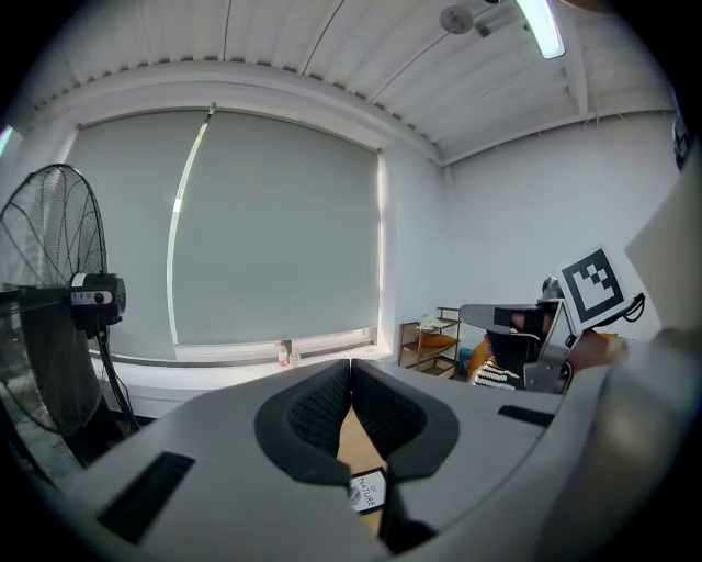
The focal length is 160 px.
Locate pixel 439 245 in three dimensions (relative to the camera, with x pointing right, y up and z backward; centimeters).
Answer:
(118.9, 44.5, -209.1)

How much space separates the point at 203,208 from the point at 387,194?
5.773 ft

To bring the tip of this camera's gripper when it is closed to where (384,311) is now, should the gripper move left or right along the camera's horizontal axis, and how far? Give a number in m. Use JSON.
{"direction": "right", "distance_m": 0.351}

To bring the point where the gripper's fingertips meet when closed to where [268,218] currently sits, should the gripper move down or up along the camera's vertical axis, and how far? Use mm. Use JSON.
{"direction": "up", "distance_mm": 527}

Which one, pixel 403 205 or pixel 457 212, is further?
pixel 457 212

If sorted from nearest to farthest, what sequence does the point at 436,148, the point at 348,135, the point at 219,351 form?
the point at 219,351, the point at 348,135, the point at 436,148

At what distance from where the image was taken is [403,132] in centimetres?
161.5

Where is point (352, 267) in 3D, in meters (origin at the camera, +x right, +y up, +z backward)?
(0.007, 0.106, -1.633)

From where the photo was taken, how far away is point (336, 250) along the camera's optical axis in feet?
5.040

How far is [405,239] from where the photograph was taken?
173.0cm

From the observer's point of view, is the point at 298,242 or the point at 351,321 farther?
the point at 351,321

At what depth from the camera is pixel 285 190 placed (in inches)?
49.95

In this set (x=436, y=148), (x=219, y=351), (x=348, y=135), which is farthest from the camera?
(x=436, y=148)

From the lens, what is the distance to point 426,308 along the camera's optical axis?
77.05 inches

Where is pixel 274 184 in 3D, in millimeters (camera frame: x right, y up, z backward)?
(-647, 782, -1216)

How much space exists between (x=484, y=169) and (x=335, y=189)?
214.6 cm

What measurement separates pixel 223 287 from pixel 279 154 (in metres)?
1.222

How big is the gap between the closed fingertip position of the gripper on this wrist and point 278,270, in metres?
1.311

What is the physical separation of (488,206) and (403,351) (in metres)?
2.182

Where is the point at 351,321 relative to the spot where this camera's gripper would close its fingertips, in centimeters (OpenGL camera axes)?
(-1.2, -38.3, -153.5)

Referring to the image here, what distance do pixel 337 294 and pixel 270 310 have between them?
2.005 ft

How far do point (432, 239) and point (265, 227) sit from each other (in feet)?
6.261

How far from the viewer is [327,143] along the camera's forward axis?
144.2cm

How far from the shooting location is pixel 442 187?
7.192 feet

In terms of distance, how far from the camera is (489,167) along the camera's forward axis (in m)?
1.652

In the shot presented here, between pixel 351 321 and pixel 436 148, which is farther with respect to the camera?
pixel 436 148

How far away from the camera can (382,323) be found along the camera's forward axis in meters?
1.815
